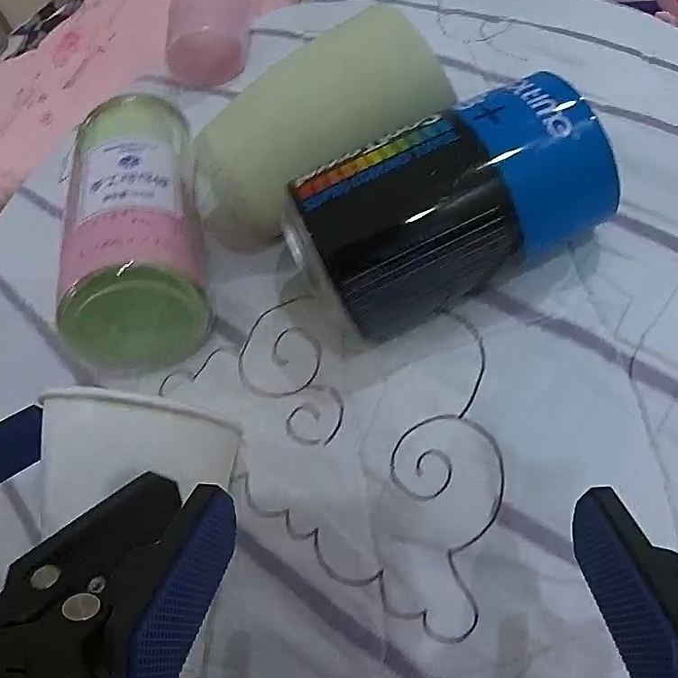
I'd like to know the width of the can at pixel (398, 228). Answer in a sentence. My estimate is 58 mm.
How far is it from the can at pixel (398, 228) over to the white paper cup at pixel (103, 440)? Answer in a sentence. They're about 109 mm apart.
